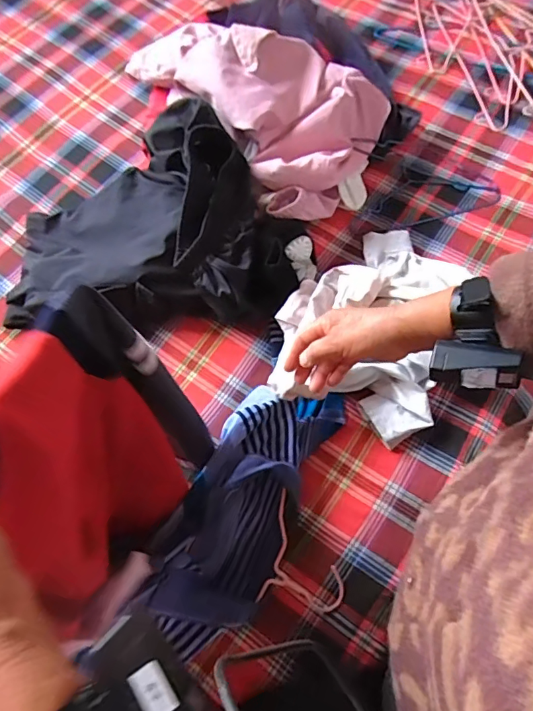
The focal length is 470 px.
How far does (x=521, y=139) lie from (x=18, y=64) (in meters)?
1.060

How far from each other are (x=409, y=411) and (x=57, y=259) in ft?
1.967

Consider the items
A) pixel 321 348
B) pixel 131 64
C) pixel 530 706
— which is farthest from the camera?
pixel 131 64

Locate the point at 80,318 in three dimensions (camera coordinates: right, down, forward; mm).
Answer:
(-150, -30, 381)

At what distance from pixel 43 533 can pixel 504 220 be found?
2.783 ft

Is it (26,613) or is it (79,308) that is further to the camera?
(79,308)

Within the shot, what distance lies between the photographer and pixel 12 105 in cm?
98.1

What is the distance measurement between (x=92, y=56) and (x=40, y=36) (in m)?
0.143

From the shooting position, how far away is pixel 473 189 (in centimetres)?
87.1

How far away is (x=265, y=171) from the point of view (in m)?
0.766

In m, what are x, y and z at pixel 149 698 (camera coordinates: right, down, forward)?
(-0.058, 0.168, 0.233)

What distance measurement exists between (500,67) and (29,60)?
100.8cm

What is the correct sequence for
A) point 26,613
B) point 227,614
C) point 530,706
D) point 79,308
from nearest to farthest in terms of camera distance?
1. point 530,706
2. point 26,613
3. point 79,308
4. point 227,614

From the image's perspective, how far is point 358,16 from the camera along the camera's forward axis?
1.072m

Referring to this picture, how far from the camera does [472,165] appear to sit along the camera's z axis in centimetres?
89.4

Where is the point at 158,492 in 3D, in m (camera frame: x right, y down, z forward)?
(-0.127, 0.160, 0.554)

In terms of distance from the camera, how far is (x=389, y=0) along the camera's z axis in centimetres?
108.5

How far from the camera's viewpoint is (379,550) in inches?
24.98

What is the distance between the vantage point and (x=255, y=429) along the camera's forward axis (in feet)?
2.083

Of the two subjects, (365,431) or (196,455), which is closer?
(196,455)

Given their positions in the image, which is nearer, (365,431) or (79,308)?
(79,308)

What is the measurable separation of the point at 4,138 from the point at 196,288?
577 millimetres

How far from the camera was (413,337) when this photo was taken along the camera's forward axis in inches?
17.28
